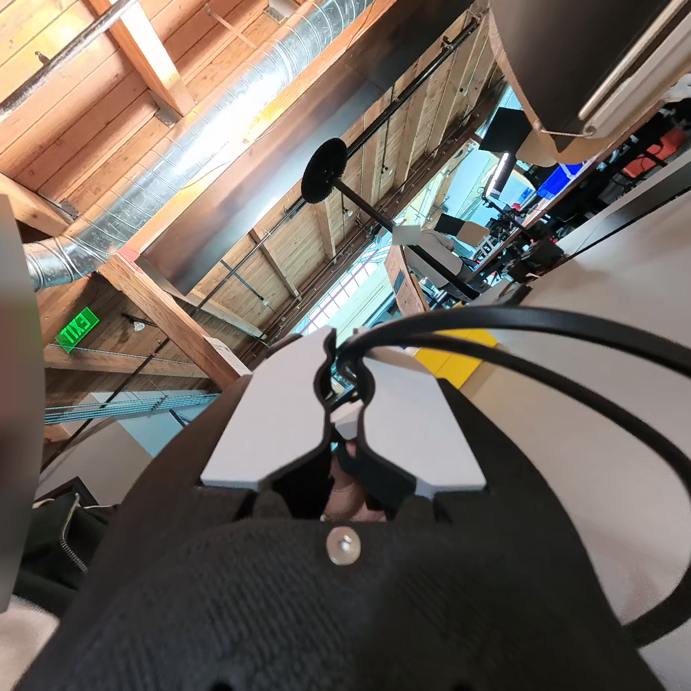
Question: Could you estimate how far point <666, 117> is from the camera?
Answer: about 1.2 meters

Question: Point <81, 4> — depth?
Answer: about 1.6 meters

Question: Is point <265, 255> or is point <553, 191> the farther one from the camera?
Answer: point <265, 255>

Question: Judge whether point <245, 76> lies more than 4 meters away from the camera.
Answer: no

Question: Camera-to-point <220, 48> range?
Answer: about 2.3 meters

Question: Report the point-to-point distance between point <81, 4> and point <245, 76>.
Answer: about 0.9 meters

